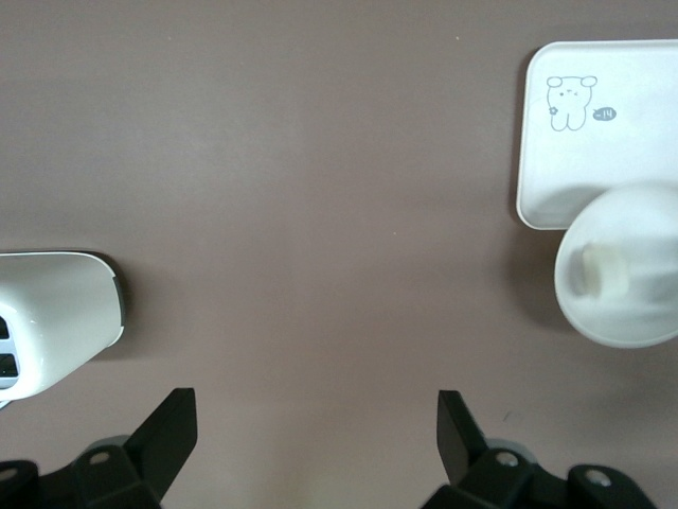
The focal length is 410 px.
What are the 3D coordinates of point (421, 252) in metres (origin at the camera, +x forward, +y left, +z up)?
(0.542, -0.104, 0.008)

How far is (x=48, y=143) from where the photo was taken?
51.8cm

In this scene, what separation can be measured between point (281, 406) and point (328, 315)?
0.519 ft

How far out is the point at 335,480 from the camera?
62.4 cm

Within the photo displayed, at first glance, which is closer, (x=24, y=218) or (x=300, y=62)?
(x=300, y=62)

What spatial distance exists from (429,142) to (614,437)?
50.9cm

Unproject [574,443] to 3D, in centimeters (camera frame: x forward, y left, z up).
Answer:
(60.2, -34.4, -27.3)

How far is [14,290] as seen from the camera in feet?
1.333

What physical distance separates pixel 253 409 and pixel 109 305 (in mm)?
245

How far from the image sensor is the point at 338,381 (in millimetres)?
586

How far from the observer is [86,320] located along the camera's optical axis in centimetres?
47.5

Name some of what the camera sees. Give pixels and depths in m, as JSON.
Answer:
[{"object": "plate", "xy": [636, 308], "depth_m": 0.551}]

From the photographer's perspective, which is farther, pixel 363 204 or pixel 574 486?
pixel 363 204

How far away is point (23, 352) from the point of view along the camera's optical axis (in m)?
0.408

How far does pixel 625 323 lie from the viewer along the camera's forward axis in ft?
1.824

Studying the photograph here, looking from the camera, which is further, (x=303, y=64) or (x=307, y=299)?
(x=307, y=299)

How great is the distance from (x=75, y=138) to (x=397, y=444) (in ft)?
1.993

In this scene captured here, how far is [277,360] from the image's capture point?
1.902 ft
